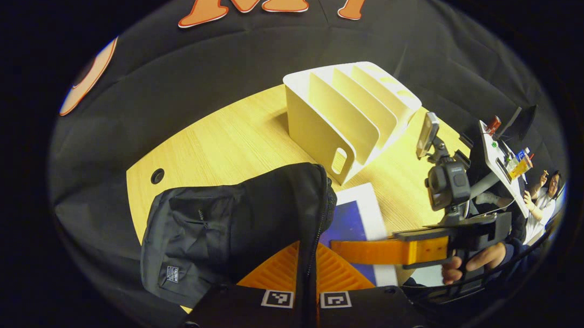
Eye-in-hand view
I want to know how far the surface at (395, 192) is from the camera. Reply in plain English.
I'd estimate 36.5 centimetres.
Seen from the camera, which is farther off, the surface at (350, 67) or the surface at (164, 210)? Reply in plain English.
The surface at (350, 67) lies farther out.
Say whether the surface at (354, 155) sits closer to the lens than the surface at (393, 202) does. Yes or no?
Yes
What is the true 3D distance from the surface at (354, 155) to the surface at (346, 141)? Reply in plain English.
My estimate is 3.0 centimetres.
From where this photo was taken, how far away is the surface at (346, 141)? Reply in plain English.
28.0 centimetres.
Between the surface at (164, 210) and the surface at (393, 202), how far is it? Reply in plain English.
roughly 51.4 centimetres
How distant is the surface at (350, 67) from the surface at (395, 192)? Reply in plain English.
41.8 centimetres
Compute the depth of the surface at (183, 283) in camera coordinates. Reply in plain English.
Close to 19.8 centimetres.
